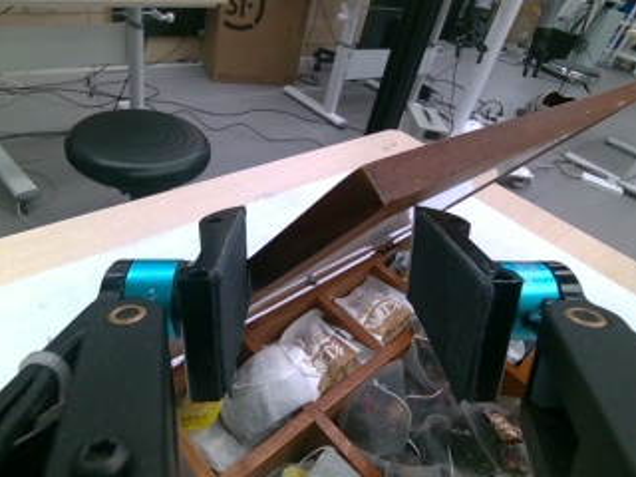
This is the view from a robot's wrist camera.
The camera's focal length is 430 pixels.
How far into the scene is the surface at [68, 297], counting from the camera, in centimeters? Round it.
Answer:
about 31 centimeters
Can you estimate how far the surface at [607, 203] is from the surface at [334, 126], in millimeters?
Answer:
about 1445 millimeters
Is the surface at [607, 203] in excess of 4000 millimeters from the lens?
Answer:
nope
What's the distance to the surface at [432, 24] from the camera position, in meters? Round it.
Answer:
about 1.31 meters
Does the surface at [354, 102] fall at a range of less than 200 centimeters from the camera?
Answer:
nope
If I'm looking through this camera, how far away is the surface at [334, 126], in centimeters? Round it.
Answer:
about 232 centimeters
